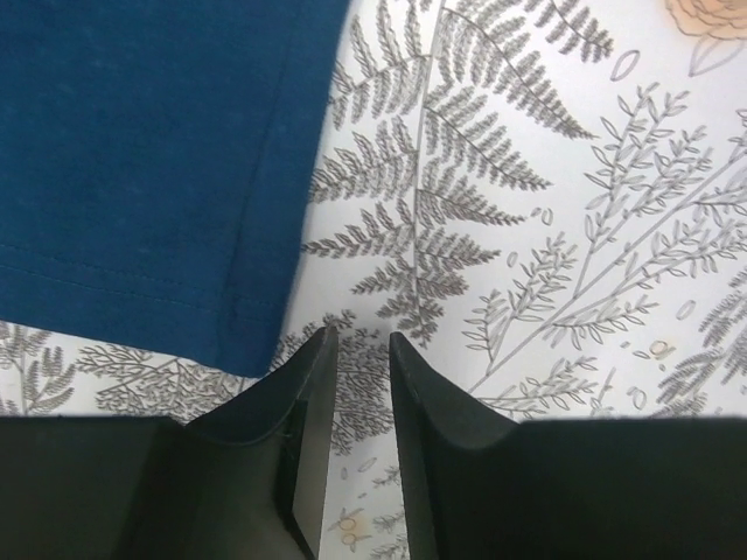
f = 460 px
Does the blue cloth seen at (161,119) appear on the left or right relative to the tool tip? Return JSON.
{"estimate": "left"}
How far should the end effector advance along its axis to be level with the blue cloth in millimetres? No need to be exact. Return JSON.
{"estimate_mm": 27}
